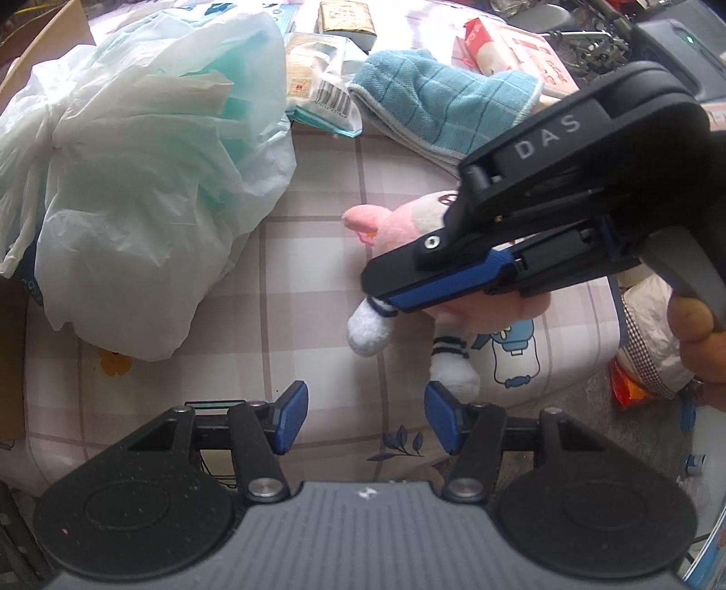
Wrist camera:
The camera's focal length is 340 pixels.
[request] Give me the difference in range between the spot at (348,41) and the spot at (241,465), the first being farther. Report lengths in mm.
[reply] Roughly 145 mm.
[request] distance from camera to the spot at (484,347), in mm?
[reply] Roughly 216 mm.
[request] I need to know which of the spot at (134,96) and the spot at (337,434) is farther from the camera.
[reply] The spot at (337,434).
[request] What's the distance from my viewpoint to the spot at (249,220), in mm?
[reply] Roughly 173 mm.
